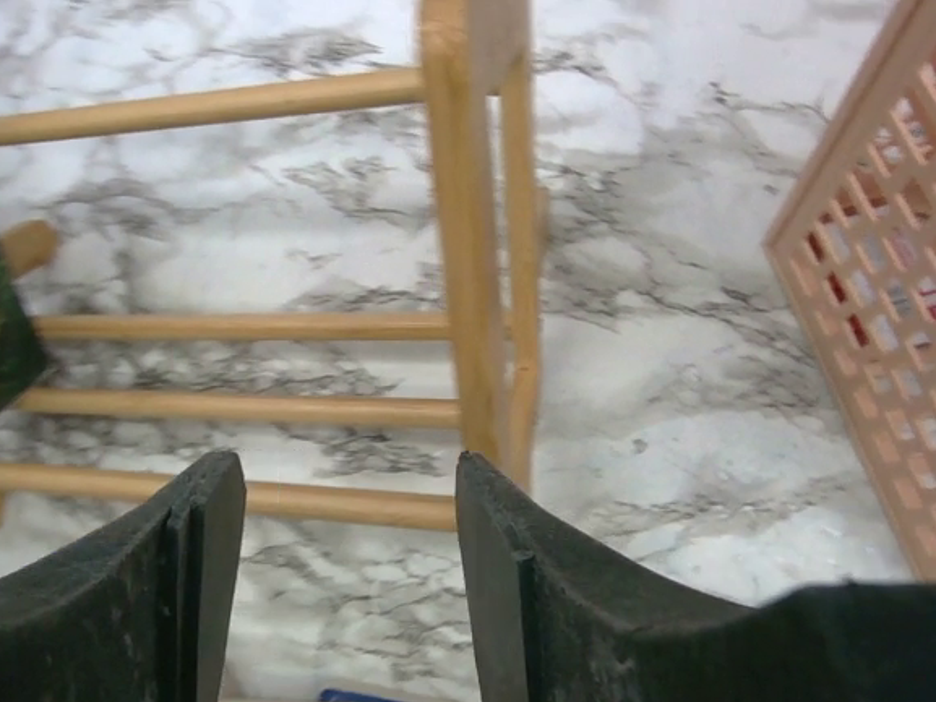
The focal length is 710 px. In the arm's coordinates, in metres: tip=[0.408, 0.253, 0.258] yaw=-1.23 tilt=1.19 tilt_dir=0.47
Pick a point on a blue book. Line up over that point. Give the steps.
Blue book: at (341, 693)
Spot straight below the gripper: (502, 539)
Offset right in the image ~ -0.088 m
Offset up in the image ~ -0.077 m
Image right, in the arm's axes = (cos(yaw), sin(yaw)) = (cos(-1.23), sin(-1.23)) = (0.334, -0.942)
Image up, in the arm's axes = (-sin(yaw), cos(yaw)) = (0.942, 0.334)
Move = offset right * image right + offset up * image up = -0.088 * (0.334, -0.942) + (-0.077) * (0.942, 0.334) = (-0.102, 0.057) m
Target = tip + move = (0.408, 0.253) + (-0.102, 0.057) = (0.306, 0.310) m
Distance to move = sqrt((-0.102)**2 + 0.057**2) = 0.117 m
Lined up already (within 0.02 m)? 0.117 >= 0.02, so no
